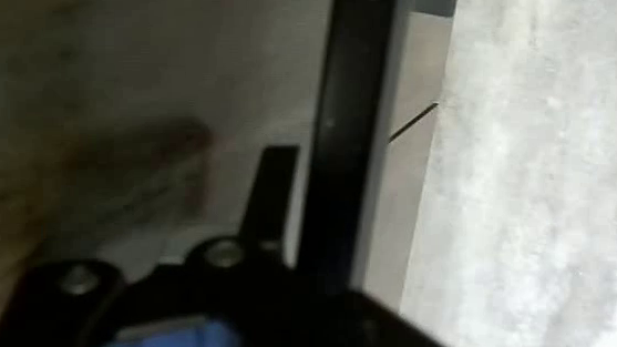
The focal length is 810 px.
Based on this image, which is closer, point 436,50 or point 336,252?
point 336,252

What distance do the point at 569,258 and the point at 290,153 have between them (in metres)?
0.80

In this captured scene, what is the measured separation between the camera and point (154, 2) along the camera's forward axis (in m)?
0.12

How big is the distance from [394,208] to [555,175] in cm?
21.1

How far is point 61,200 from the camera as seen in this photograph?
117mm

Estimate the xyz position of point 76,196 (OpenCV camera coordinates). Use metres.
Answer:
(-0.033, 0.003, 0.119)

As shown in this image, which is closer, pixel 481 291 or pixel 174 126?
pixel 174 126

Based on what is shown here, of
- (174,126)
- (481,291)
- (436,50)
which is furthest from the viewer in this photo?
(481,291)

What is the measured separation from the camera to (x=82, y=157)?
0.383 ft

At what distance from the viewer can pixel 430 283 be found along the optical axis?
0.97m

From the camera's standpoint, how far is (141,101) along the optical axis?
122 millimetres

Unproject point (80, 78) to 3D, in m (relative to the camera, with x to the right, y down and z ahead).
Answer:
(-0.030, -0.013, 0.110)

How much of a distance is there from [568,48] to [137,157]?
763mm

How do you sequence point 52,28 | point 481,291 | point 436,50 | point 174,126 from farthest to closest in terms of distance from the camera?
point 481,291 → point 436,50 → point 174,126 → point 52,28

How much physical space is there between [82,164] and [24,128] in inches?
0.51

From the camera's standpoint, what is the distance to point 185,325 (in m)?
0.11

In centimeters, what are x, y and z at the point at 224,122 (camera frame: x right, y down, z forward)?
(-1.4, -0.9, 14.2)

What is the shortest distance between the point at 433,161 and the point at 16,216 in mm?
829

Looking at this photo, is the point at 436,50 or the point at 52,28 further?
the point at 436,50

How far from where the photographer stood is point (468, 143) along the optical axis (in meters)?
0.90

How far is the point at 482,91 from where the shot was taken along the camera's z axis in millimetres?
871

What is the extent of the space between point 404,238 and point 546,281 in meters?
0.19

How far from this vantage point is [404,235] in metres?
0.84
